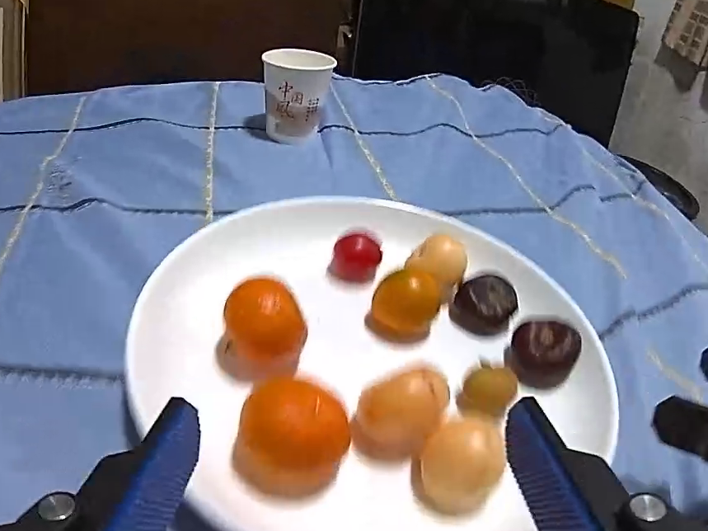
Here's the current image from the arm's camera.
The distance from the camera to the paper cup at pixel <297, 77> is 44.2 cm.
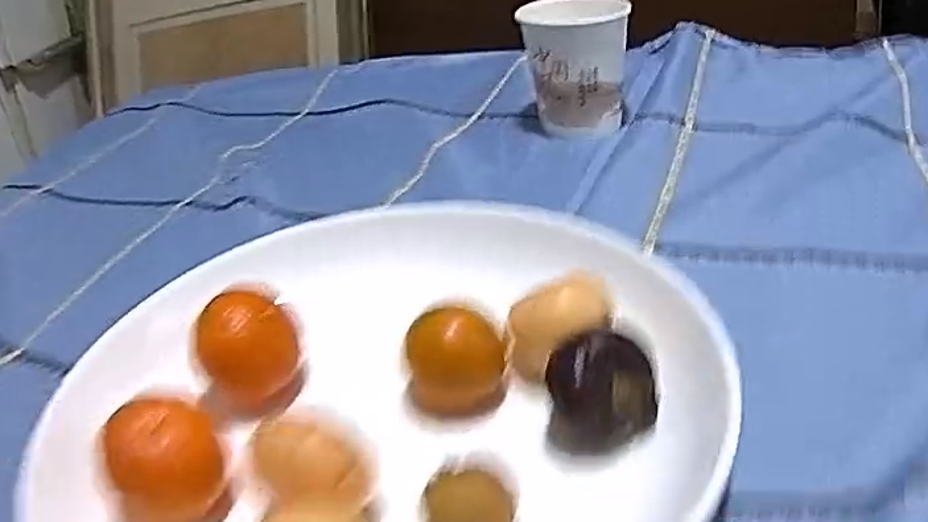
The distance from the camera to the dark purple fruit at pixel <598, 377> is 27.3 cm.
